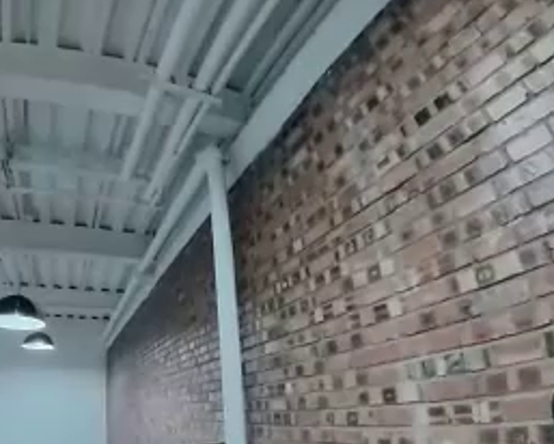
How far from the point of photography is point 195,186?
7.015 ft

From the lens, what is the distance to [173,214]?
240.6cm

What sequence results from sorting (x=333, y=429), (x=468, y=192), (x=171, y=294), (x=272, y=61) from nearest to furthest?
(x=468, y=192), (x=333, y=429), (x=272, y=61), (x=171, y=294)

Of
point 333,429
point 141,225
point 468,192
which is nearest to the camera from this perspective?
point 468,192

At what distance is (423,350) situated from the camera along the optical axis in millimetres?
819

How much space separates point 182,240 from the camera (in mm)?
2624

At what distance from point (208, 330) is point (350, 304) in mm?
1145

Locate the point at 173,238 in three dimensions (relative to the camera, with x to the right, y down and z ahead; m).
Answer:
(-0.901, 0.117, 2.814)

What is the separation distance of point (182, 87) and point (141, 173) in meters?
1.014

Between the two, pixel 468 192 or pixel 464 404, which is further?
pixel 468 192

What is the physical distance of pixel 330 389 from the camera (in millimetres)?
1021

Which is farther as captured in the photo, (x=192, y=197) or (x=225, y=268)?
(x=192, y=197)

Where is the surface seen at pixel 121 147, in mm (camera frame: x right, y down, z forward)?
(-1110, -602, 2314)

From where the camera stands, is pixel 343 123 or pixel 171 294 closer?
pixel 343 123

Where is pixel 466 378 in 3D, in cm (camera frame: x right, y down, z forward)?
(47.5, 33.9, 70.2)

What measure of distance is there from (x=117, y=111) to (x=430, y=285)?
168.2 centimetres

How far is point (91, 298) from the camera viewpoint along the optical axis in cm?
445.3

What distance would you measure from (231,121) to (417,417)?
1.733 meters

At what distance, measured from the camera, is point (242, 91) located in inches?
86.63

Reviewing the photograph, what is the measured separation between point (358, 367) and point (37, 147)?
2433mm

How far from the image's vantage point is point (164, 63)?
1450 millimetres

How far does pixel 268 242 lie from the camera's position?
1551 mm

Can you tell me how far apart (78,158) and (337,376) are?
2229 millimetres
